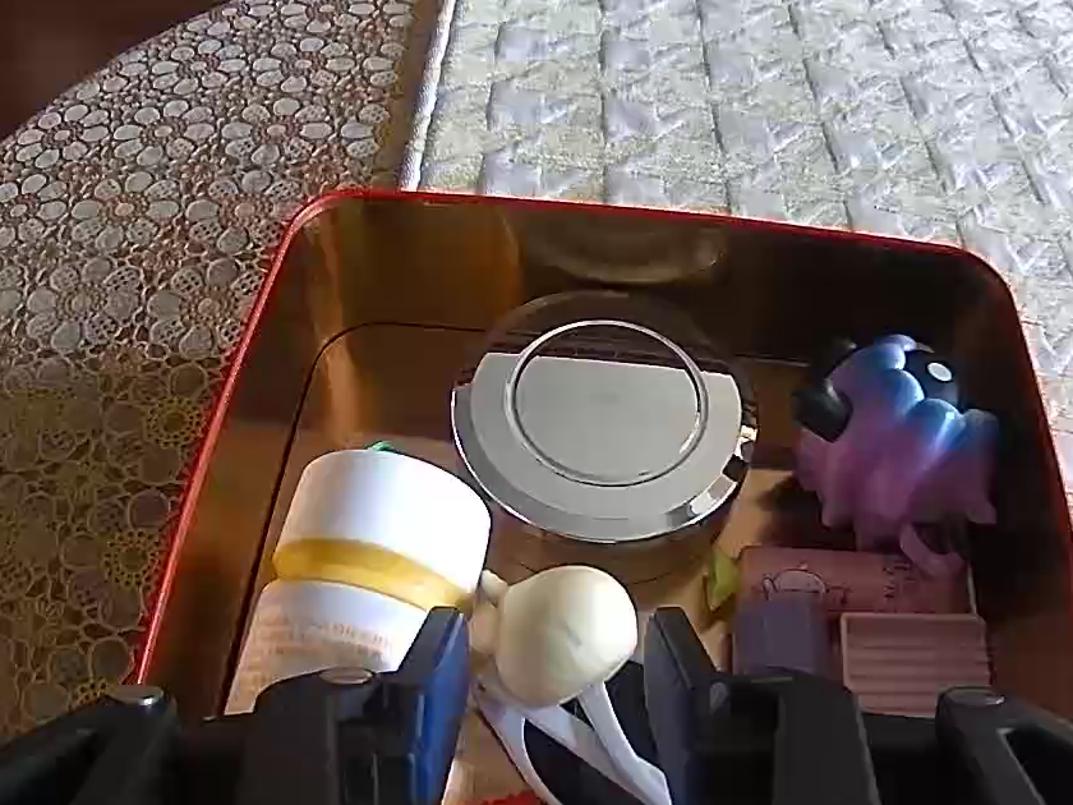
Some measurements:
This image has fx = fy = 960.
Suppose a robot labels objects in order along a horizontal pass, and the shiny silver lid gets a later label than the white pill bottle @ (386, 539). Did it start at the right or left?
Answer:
Left
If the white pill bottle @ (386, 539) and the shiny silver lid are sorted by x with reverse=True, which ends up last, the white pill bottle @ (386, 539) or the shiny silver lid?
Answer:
The white pill bottle
